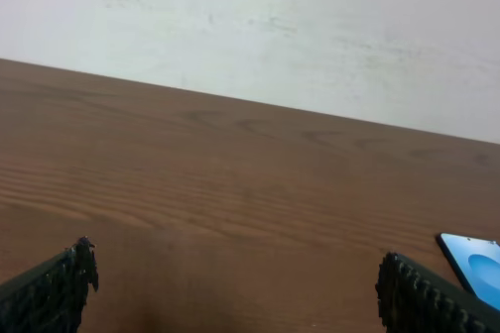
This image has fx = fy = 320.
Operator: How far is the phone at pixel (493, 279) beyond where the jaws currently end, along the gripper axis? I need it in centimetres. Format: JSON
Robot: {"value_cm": 16.7}
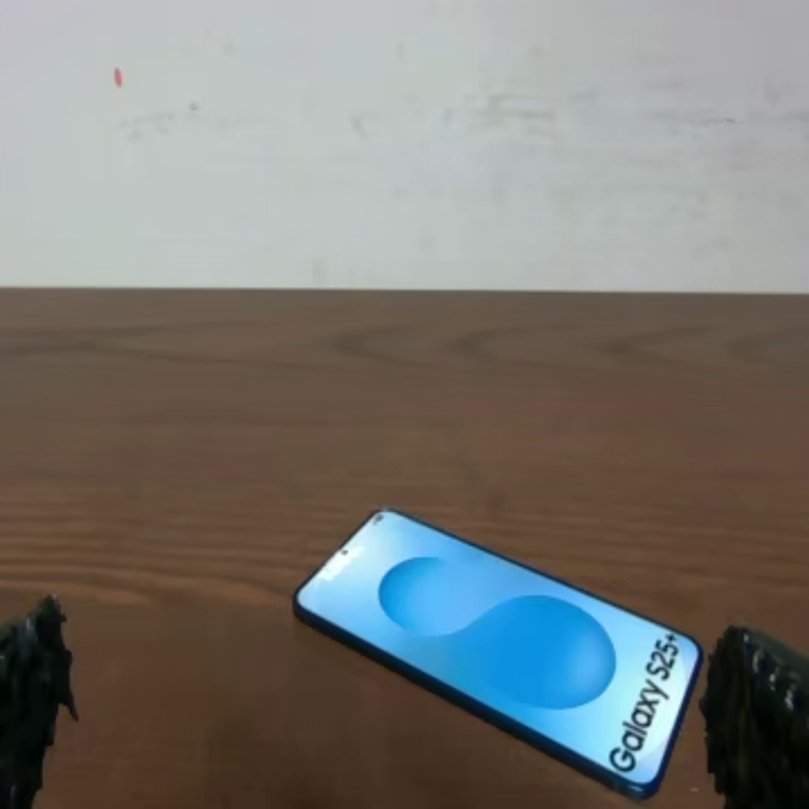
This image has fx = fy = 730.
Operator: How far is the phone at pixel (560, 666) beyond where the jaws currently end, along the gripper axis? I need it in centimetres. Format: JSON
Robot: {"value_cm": 13.9}
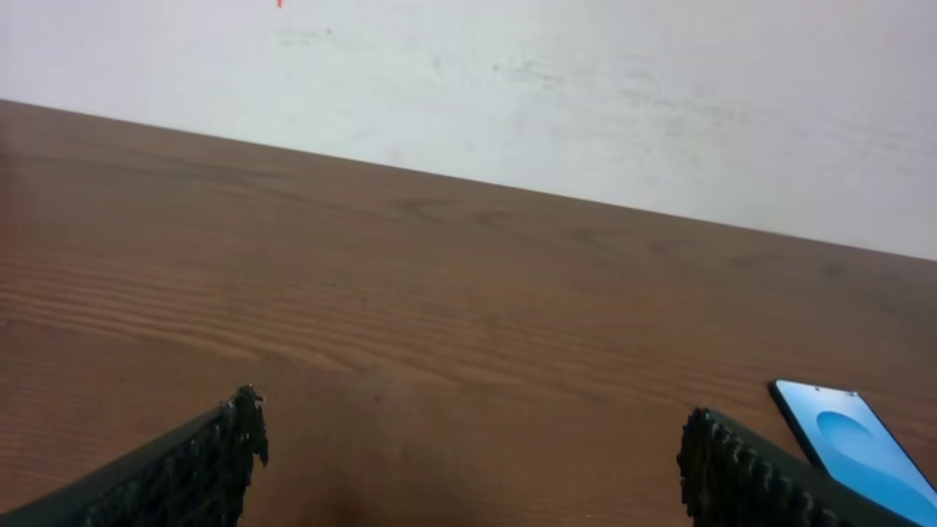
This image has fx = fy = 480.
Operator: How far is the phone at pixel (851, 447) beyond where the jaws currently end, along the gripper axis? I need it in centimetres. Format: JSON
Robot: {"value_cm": 16.8}
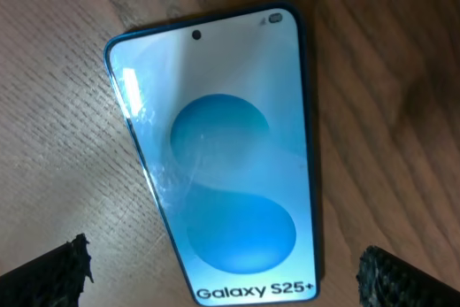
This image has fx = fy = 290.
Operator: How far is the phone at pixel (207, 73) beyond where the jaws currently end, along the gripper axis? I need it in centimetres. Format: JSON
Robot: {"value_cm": 4.6}
